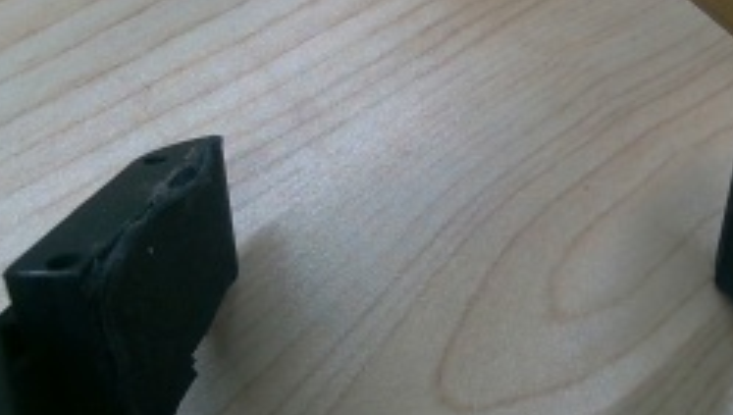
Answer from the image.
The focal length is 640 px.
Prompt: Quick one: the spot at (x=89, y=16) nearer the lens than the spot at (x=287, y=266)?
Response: No.

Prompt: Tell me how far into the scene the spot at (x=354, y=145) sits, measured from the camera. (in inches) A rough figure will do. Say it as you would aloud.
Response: Four inches.

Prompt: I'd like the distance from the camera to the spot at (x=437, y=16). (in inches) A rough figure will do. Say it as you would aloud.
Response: Five inches.

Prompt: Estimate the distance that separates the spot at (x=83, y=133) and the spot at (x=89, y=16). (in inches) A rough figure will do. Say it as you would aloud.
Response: One inch.

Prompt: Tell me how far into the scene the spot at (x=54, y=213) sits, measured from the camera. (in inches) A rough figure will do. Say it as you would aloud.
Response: Four inches.

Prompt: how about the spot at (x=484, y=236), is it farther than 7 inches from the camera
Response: No.

